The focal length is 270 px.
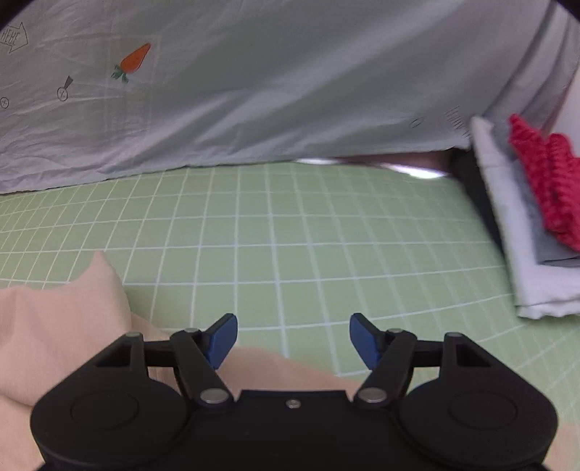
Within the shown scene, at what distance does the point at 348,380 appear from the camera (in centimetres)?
19.0

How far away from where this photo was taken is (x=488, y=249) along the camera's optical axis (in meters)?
0.326

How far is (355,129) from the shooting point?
37.5 cm

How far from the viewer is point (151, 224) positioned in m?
0.280

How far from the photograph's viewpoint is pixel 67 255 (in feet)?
0.759

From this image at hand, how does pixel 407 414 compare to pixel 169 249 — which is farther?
pixel 169 249

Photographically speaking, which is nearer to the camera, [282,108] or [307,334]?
[307,334]

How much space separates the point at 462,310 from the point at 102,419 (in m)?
0.307

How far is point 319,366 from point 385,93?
1.208ft

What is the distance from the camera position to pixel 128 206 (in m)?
0.297

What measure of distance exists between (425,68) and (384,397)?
0.427m

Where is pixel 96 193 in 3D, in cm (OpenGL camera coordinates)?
(-29.4, 8.4, -31.0)

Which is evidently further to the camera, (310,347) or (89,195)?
(89,195)

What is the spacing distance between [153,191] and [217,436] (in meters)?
0.353

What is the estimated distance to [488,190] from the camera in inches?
13.21

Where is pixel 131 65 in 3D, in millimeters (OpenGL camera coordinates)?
(-225, 253, -250)

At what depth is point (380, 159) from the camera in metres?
0.421

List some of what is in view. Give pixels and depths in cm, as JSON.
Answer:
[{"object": "carrot", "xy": [135, 61], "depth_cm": 24.7}, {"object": "grey carrot-print sheet", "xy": [254, 91], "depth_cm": 32.2}, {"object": "green grid mat", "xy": [326, 232], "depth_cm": 30.4}, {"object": "pale grey sheet", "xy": [290, 91], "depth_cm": 32.4}]
